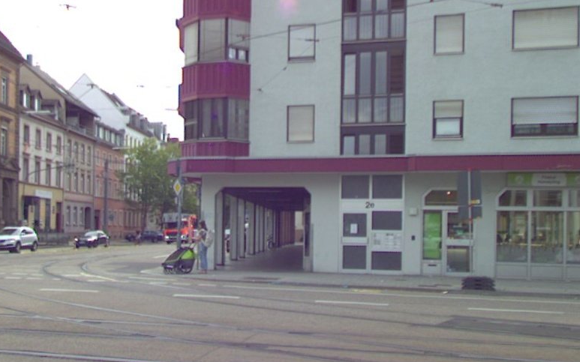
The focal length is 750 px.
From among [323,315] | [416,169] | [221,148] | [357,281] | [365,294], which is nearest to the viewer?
[323,315]

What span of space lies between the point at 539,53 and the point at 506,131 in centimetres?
260

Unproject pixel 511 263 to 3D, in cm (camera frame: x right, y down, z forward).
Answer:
(700, 260, 2517)

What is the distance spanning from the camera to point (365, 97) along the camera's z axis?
26.3 m

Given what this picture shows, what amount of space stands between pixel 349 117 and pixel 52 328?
65.0 feet

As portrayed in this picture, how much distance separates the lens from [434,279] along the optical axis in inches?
937

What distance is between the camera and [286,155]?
26.5 metres

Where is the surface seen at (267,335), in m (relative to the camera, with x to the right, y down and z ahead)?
(-0.32, 2.05, 10.21)

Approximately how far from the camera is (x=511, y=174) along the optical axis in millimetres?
25159

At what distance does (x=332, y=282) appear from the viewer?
21.2 meters

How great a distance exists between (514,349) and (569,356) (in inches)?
24.8

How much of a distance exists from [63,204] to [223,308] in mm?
62745

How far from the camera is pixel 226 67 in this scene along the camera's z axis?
26.3 m

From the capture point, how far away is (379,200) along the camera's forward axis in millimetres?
25876

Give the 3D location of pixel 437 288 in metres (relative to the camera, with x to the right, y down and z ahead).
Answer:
(3.86, 2.79, 20.57)

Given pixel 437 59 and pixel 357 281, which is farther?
pixel 437 59

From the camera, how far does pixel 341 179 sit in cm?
2612

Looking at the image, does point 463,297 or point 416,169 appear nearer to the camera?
point 463,297

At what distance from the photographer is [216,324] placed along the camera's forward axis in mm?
10989

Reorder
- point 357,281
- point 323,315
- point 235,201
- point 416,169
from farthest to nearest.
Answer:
point 235,201 > point 416,169 > point 357,281 > point 323,315

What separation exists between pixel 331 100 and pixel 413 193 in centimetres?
413

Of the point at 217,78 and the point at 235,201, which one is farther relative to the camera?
the point at 235,201

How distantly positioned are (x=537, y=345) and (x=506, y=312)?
4597 millimetres
